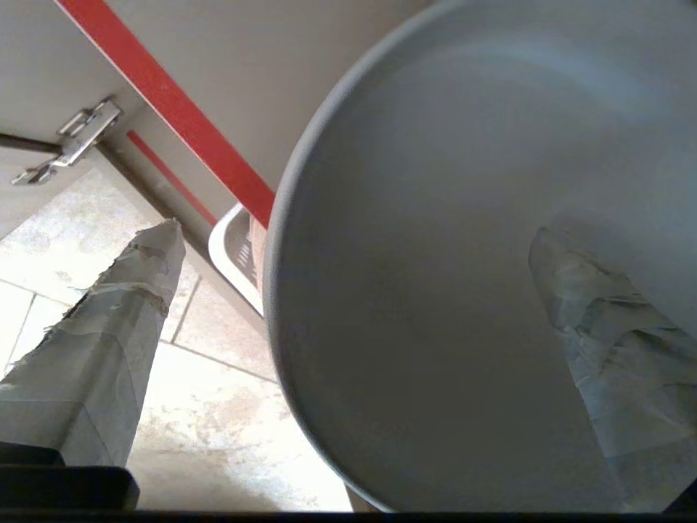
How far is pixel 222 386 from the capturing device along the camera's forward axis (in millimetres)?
650

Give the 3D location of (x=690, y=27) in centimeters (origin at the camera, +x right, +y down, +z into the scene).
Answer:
(6.6, -4.5, 9.5)

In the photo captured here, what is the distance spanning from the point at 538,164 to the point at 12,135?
36.8 centimetres

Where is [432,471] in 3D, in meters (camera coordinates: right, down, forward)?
(0.018, 0.045, 0.102)

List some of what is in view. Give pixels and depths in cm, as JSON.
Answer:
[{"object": "dish", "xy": [478, 240], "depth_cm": 11.7}]

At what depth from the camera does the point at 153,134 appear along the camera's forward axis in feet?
1.69

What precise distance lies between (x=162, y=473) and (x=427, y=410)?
2.192 feet

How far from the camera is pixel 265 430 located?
0.67 meters

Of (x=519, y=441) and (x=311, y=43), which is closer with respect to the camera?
(x=519, y=441)

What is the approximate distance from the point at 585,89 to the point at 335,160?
2.27 inches

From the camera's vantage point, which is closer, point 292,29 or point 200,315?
point 292,29

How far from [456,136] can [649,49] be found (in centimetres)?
4.1

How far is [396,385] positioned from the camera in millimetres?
108

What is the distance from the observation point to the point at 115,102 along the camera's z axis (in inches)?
16.66

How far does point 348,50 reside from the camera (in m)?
0.14

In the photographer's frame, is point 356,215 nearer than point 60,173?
Yes

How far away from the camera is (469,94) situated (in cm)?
10.4

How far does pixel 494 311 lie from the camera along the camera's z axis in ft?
0.39
